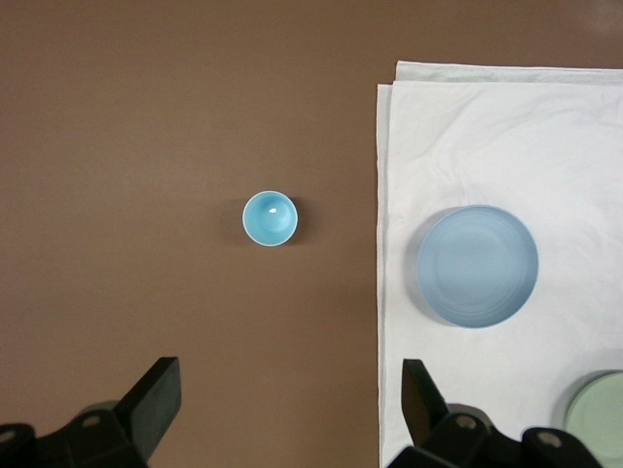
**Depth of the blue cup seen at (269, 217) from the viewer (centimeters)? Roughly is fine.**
59 cm.

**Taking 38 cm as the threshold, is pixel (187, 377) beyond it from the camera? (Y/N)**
Y.

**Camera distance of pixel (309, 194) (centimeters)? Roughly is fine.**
60 cm.

